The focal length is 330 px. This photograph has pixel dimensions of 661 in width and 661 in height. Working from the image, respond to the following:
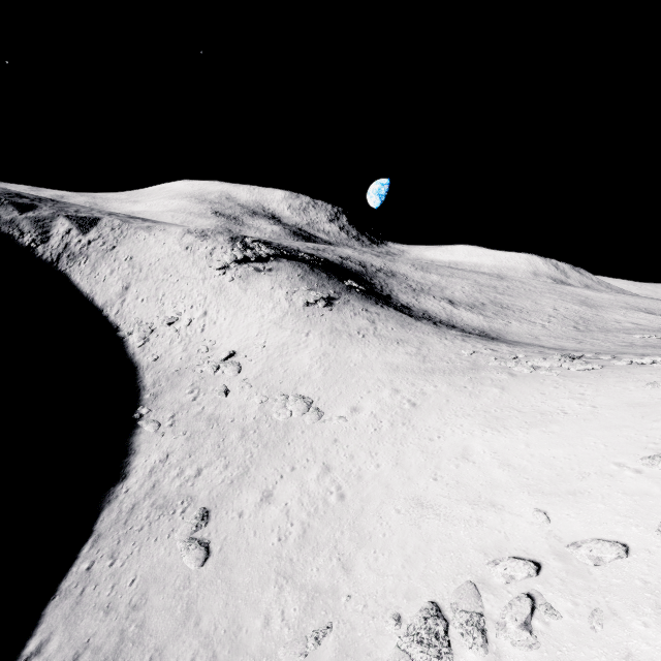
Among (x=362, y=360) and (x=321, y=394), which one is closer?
(x=321, y=394)

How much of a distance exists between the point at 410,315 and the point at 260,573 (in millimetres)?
35274

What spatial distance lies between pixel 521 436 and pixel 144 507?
18.7m

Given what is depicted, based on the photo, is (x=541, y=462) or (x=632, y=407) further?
(x=632, y=407)

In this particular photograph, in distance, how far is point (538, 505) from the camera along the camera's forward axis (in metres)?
11.5

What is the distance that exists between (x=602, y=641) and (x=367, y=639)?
5.59 m

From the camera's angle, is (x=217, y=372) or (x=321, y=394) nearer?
(x=321, y=394)

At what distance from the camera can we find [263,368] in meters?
29.8

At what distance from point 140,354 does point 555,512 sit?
33412 millimetres

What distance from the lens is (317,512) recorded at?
14781 millimetres

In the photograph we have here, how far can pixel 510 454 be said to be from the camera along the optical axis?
47.4ft

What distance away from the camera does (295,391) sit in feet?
85.5

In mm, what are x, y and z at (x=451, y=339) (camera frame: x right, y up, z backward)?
(12106, -876, -32969)

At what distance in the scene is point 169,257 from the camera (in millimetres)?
42562

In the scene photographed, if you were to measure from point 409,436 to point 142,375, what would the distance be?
23946mm

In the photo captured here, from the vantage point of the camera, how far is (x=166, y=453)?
20781 mm

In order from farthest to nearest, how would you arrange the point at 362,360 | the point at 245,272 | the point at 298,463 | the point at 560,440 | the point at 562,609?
the point at 245,272
the point at 362,360
the point at 298,463
the point at 560,440
the point at 562,609

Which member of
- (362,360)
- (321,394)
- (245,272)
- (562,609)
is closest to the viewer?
(562,609)

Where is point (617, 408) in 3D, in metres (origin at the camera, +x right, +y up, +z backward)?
(12.95, -3.52, -14.93)

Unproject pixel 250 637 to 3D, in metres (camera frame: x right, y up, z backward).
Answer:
(-2.45, -9.39, -10.10)

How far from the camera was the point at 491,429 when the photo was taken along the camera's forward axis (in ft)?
54.6

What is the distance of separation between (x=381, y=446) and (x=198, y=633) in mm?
10905

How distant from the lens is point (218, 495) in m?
17.0
